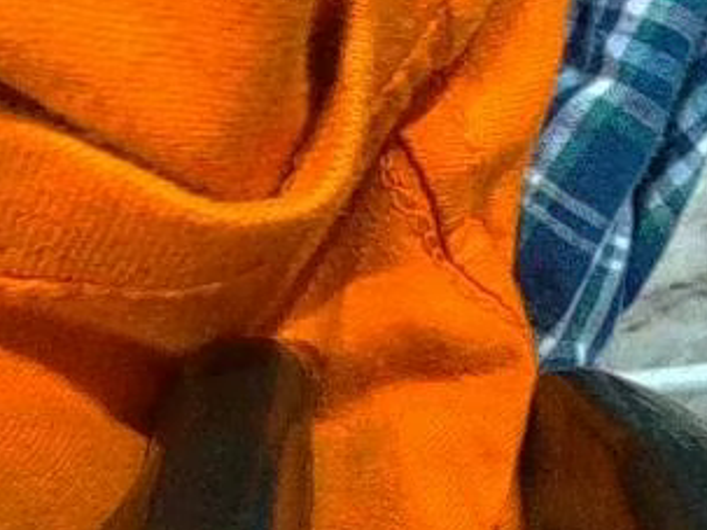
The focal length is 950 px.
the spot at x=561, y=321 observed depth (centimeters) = 11.3
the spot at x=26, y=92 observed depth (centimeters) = 7.6
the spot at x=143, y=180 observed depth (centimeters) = 7.8
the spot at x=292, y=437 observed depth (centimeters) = 8.2
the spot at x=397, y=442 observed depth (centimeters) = 9.7
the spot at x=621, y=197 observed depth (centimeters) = 11.3
